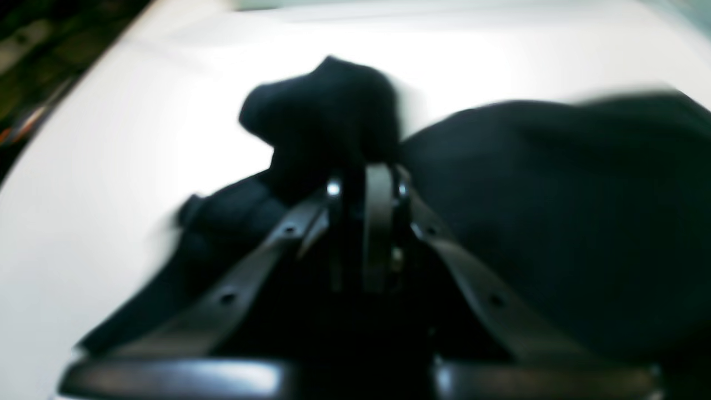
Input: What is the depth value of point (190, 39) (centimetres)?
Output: 53.8 centimetres.
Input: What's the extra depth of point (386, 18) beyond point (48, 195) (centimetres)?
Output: 20.0 centimetres.
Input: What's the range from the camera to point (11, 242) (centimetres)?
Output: 28.7 centimetres.
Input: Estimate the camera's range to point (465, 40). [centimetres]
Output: 46.0 centimetres.
